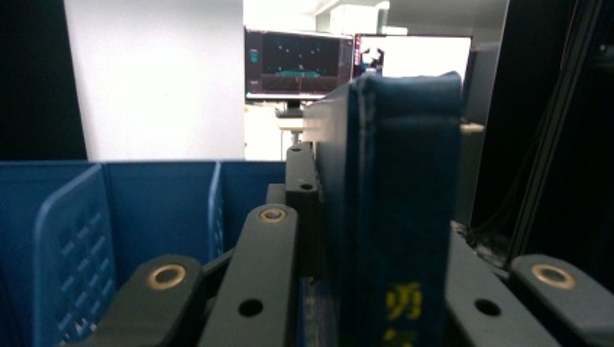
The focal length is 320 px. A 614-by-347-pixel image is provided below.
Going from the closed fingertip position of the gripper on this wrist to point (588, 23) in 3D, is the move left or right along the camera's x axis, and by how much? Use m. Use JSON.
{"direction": "right", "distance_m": 0.957}

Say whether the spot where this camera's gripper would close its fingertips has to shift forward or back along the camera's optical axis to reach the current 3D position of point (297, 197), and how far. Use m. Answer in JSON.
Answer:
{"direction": "back", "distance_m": 0.021}

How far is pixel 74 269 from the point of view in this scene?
18.6 centimetres

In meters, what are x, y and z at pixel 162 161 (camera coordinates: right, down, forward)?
(-0.107, -0.009, 0.234)

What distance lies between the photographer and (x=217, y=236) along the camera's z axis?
0.691 ft

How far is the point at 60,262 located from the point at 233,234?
11.9cm

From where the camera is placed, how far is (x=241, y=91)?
5.065 feet

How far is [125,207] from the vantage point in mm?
238

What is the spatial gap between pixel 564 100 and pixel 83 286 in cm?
151.1

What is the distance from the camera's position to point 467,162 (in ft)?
5.46

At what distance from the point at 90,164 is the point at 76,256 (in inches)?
2.76

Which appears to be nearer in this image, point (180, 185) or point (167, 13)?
point (180, 185)

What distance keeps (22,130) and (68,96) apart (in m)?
0.16

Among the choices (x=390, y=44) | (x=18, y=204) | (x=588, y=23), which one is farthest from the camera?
(x=390, y=44)

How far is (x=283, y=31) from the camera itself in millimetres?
1565

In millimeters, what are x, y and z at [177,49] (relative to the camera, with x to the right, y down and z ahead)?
(-573, -549, 1384)

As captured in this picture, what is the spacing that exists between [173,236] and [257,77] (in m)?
1.45

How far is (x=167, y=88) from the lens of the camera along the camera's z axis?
4.645ft

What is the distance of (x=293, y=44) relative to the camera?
1.60 m

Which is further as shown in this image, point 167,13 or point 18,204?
point 167,13

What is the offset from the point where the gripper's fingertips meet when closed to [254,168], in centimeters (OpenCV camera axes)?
(-5.1, -0.6, 13.6)

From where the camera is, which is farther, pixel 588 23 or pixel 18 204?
pixel 588 23

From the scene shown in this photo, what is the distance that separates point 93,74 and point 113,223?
1.36 m

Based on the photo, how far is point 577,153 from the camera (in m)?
1.22

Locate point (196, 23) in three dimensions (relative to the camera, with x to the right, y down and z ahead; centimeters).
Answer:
(-48.9, -66.3, 138.1)

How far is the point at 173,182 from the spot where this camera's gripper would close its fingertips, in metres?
0.17

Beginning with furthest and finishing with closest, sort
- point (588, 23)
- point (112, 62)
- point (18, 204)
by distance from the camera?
point (112, 62) > point (588, 23) > point (18, 204)
